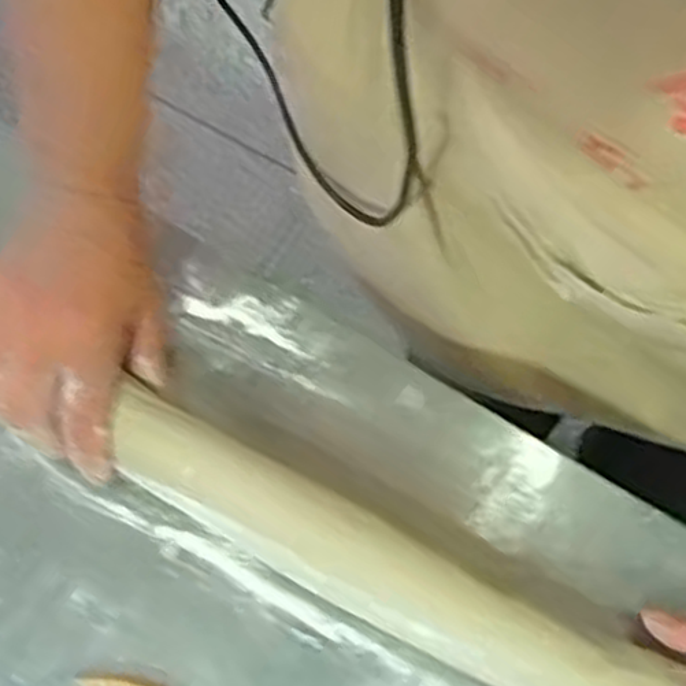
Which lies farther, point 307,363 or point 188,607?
point 307,363

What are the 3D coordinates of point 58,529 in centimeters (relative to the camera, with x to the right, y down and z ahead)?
(-15.9, 10.5, 51.2)

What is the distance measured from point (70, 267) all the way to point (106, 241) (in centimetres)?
2.2

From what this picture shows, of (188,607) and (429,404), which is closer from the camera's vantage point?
(188,607)

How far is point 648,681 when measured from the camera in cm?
45.1

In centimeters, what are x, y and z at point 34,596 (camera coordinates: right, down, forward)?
(-16.8, 13.8, 49.5)

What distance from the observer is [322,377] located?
1.809 feet

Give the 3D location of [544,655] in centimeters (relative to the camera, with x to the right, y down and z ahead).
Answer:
(10.2, 15.8, 46.3)

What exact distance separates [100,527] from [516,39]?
1.181 feet

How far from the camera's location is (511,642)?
46.6cm

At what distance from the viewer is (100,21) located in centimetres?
45.0

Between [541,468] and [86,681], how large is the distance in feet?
0.927

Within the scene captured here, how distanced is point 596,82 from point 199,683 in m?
0.352

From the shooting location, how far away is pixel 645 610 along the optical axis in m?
0.488

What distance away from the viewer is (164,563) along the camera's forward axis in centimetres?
50.1

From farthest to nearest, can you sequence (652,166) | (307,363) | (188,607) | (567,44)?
1. (307,363)
2. (188,607)
3. (652,166)
4. (567,44)

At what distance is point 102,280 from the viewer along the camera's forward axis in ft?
1.569

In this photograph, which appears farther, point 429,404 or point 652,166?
point 429,404

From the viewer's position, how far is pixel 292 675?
477mm

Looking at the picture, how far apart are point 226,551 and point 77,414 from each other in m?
0.108

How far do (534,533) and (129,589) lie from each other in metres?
0.230

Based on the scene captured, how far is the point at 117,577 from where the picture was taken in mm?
501

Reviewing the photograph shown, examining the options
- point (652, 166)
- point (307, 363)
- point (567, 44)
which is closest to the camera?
point (567, 44)
